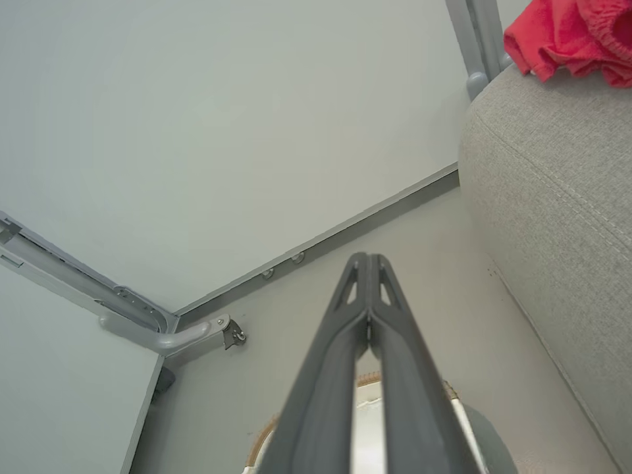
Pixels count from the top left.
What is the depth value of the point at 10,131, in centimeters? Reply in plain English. The point at 10,131 sits about 61.3 centimeters away.
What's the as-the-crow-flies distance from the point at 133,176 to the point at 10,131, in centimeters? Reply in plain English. Around 21.0 centimeters, point to point.
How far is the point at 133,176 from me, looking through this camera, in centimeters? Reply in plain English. The point at 133,176 sits about 67.5 centimeters away.
